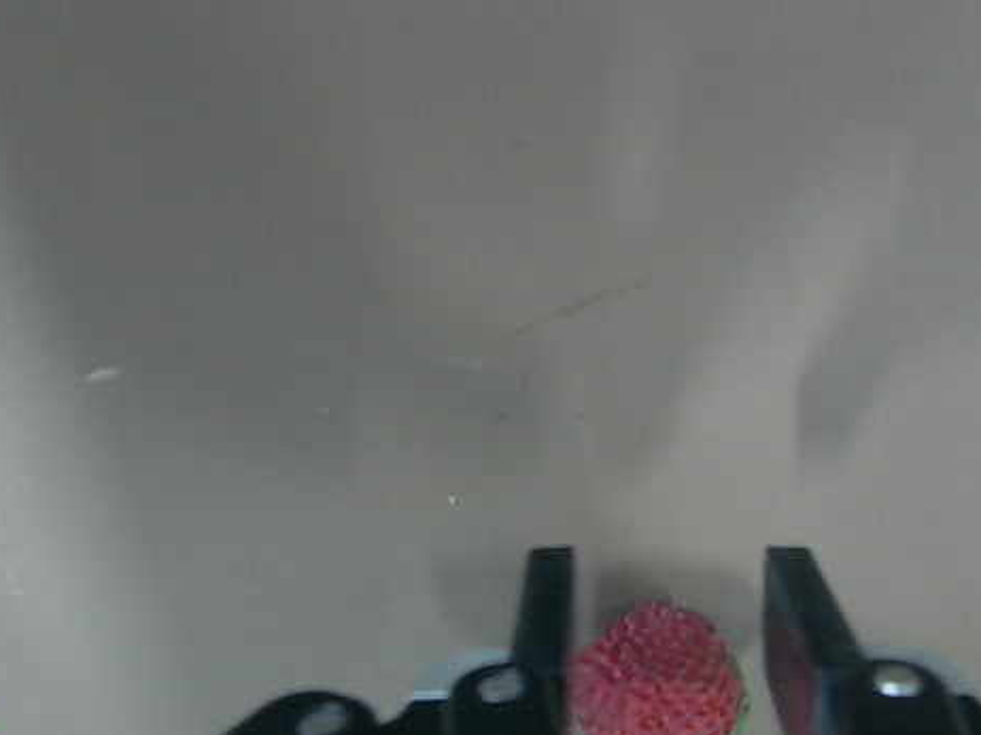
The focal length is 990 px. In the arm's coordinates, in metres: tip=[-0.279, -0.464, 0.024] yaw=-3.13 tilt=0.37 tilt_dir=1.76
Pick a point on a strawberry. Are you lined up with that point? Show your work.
Strawberry: at (655, 687)
Where the gripper would land: (654, 494)
Offset right in the picture ≈ -0.002 m
Offset up in the picture ≈ -0.022 m
Picture right, in the arm's axes = (cos(yaw), sin(yaw)) = (cos(-3.13), sin(-3.13)) = (-1.000, -0.012)
Picture up, in the arm's axes = (-sin(yaw), cos(yaw)) = (0.012, -1.000)
Move = offset right * picture right + offset up * picture up = -0.002 * (-1.000, -0.012) + (-0.022) * (0.012, -1.000) = (0.002, 0.022) m
Target = tip + move = (-0.279, -0.464) + (0.002, 0.022) = (-0.277, -0.442) m
Distance to move = sqrt(0.002^2 + 0.022^2) = 0.022 m
Lined up (within 0.02 m)? 0.022 >= 0.02, so no
